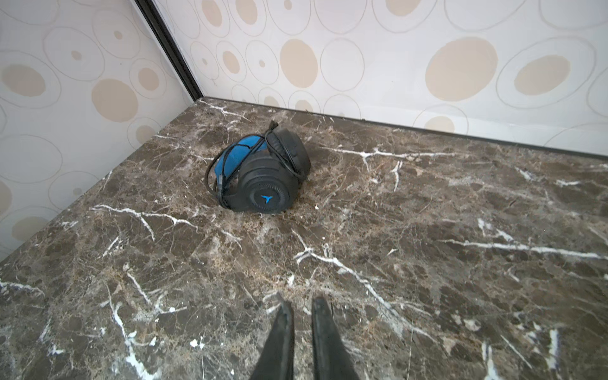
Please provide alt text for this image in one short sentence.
A pair of black and blue headphones rests on a brown marbled surface beside patterned walls.
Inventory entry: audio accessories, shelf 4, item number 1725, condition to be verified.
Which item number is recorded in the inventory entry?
The recorded item number is 1725.
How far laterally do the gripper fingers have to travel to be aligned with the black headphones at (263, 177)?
Left: 2.2 inches.
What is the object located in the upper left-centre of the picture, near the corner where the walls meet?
A pair of headphones
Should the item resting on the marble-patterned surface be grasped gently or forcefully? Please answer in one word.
Gently
